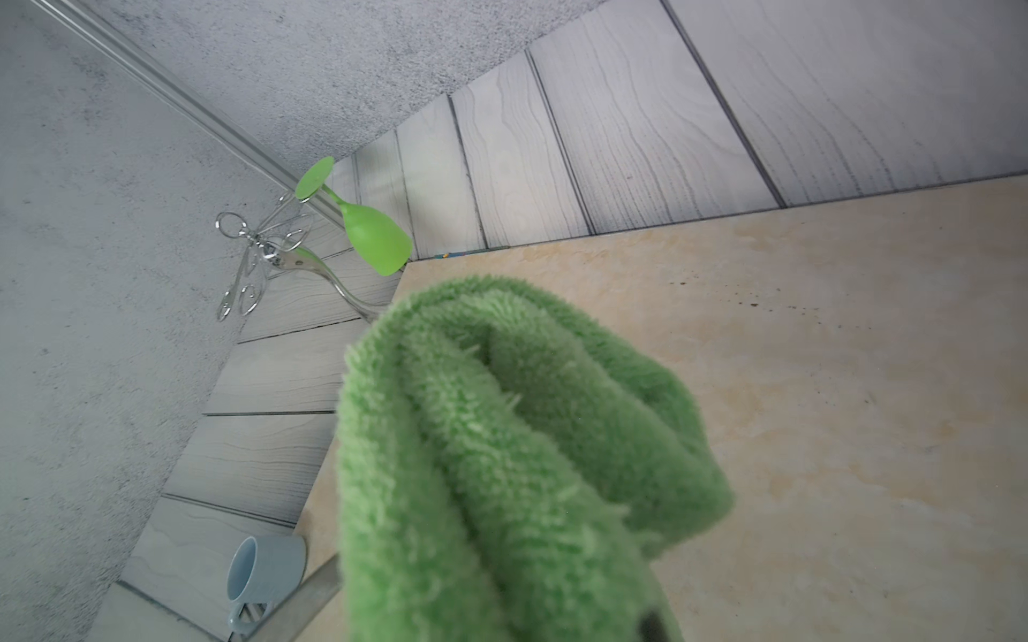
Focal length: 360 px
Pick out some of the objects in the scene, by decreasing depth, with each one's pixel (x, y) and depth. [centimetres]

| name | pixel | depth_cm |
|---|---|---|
| light blue mug | [264, 570] | 57.9 |
| green plastic goblet | [376, 237] | 56.2 |

